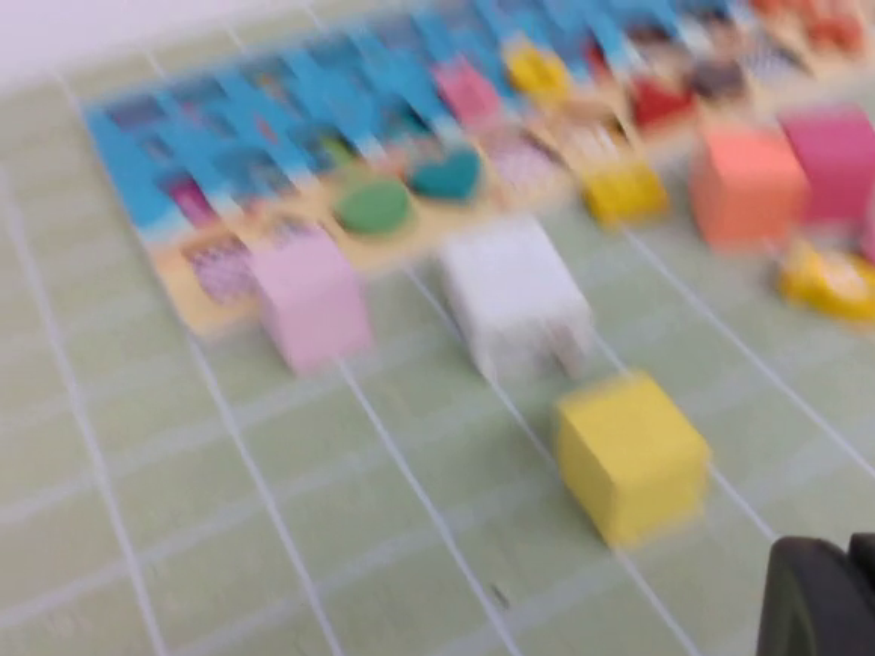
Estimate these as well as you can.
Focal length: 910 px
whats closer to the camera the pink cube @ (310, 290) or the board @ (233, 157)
The pink cube
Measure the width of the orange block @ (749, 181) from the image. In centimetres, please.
Approx. 5.1 centimetres
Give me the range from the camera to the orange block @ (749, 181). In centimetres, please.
Approx. 38.3 centimetres
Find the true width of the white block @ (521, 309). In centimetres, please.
Approx. 4.8 centimetres
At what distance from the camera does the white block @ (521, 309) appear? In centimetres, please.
Approx. 34.9 centimetres
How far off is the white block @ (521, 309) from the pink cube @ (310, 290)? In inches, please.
Approx. 3.2 inches
